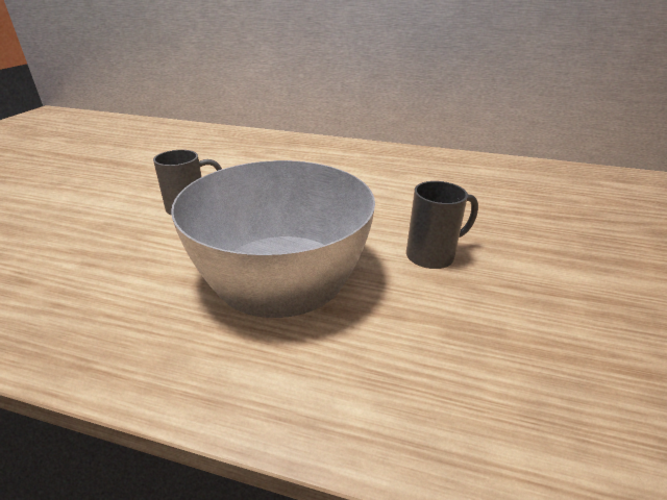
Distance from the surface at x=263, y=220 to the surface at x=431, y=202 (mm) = 250 mm
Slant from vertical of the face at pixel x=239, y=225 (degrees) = 21 degrees
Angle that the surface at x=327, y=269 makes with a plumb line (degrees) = 12 degrees
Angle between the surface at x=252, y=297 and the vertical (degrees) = 19 degrees
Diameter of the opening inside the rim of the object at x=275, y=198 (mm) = 235 mm
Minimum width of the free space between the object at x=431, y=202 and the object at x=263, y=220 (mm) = 64 mm
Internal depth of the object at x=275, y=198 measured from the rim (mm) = 109 mm
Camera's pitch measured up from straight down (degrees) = 56 degrees
